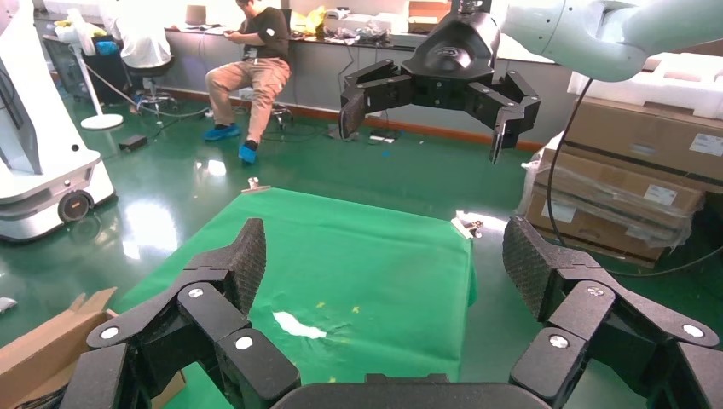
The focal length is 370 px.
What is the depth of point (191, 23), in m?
3.604
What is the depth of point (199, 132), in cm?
326.3
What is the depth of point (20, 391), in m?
0.503
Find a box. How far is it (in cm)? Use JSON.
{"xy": [661, 142], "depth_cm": 161.1}
